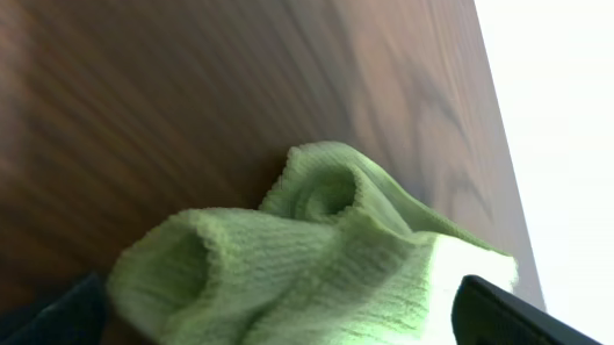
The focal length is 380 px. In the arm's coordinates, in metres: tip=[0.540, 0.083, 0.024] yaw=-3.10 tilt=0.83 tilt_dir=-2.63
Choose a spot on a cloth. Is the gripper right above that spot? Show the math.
Cloth: pixel (311, 281)
Spot straight below the gripper: (263, 289)
Error right in the picture ≈ 0.015 m
Error up in the picture ≈ -0.002 m
Picture right, in the arm's axes = (cos(yaw), sin(yaw)) = (cos(-3.10), sin(-3.10)) = (-0.999, -0.042)
Picture up, in the arm's axes = (-sin(yaw), cos(yaw)) = (0.042, -0.999)
Move = error right × picture right + error up × picture up = 0.015 × (-0.999, -0.042) + (-0.002) × (0.042, -0.999) = (-0.015, 0.001) m
Goal = tip + move = (0.540, 0.083) + (-0.015, 0.001) = (0.525, 0.084) m
Distance to move = √((-0.015)² + 0.001²) = 0.015 m
Lined up (within 0.02 m)? 0.015 < 0.02, so yes
